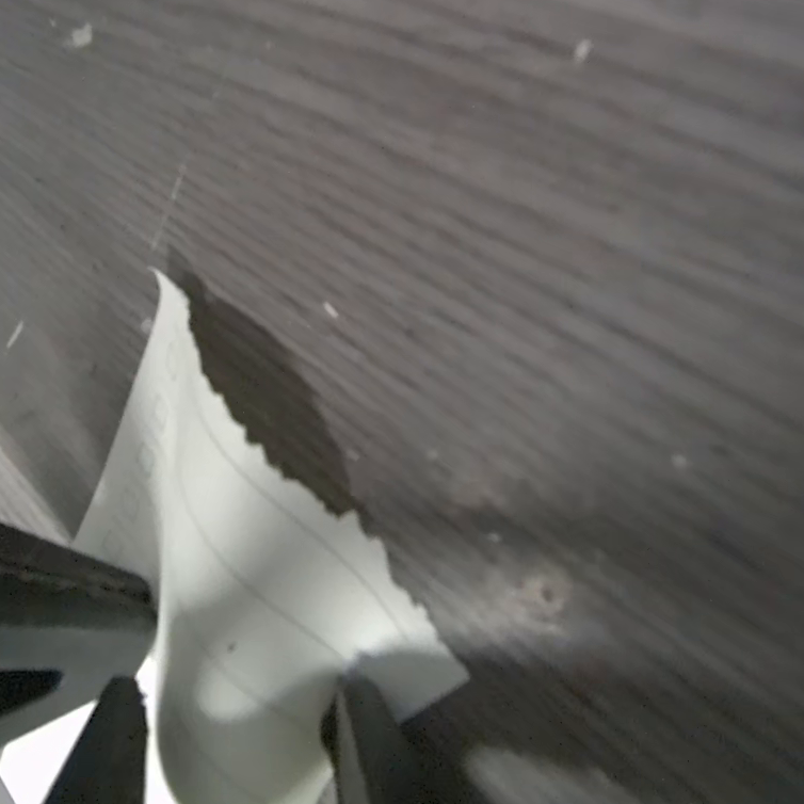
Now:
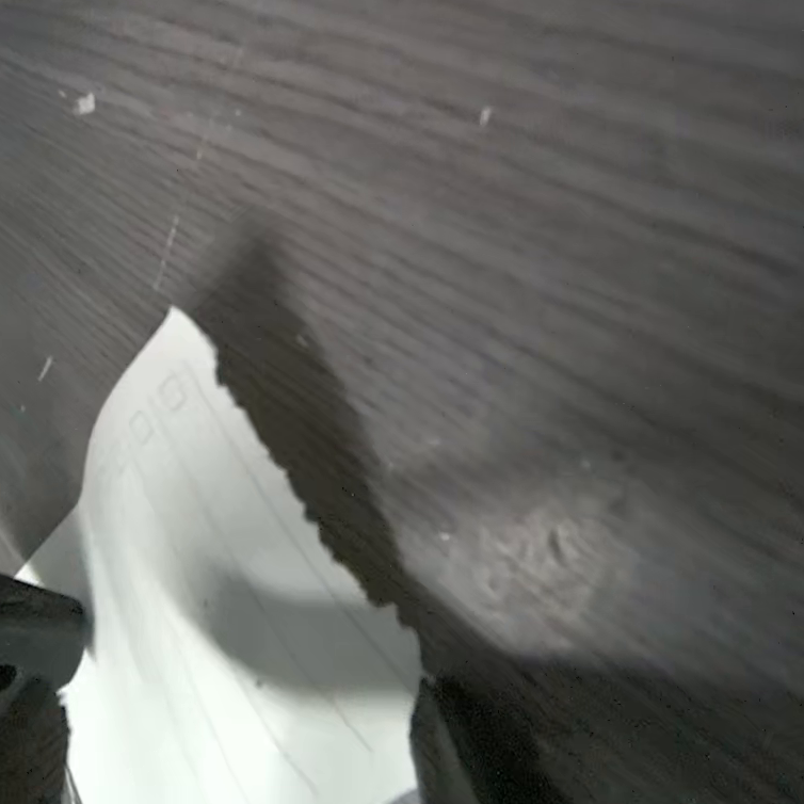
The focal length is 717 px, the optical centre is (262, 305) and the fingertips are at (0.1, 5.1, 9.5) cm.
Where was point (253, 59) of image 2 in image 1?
out of view
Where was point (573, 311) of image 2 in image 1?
[679, 283]
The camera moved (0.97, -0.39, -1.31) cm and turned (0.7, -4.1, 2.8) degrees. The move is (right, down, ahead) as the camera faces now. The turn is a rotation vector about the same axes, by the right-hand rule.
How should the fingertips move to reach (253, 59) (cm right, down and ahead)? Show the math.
In image 1: out of view, so can't triangulate
Depth by eye ≈ 10.3 cm
Right of the camera ≈ -0.1 cm
Down from the camera ≈ -3.3 cm
Offset = (right, down, depth) − fingertips = (-0.1, -3.3, 10.3) − (0.1, 5.1, 9.5) = (-0.2, -8.4, 0.8) cm
Is that point where the fingertips would close? no
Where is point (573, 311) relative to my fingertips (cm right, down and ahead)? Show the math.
In image 1: (679, 283)
Lens distortion: small
Corrected for the turn = (679, 283) rotated by (-0.7, 4.1, -2.8) degrees = (749, 268)
Disparity in x = 749 − 573 = 176 px
Pixels from centre = 749 − 262 = 487 px
Depth = (focal length × move right − pixels from centre × move ahead) / disparity = (717 × 0.97 − 487 × (-1.31)) / 176 = (695.49 − (-637.97)) / 176 = 1333.46 / 176 = 7.6 cm
Right of the camera = (x − centre x) × depth / focal length = (573 − 262) × 7.6 / 717 = 3.3 cm
Down from the camera = (y − centre y) × depth / focal length = (311 − 305) × 7.6 / 717 = 0.1 cm
Offset = (right, down, depth) − fingertips = (3.3, 0.1, 7.6) − (0.1, 5.1, 9.5) = (3.2, -5.0, -1.9) cm
Is that point where the fingertips would close? no
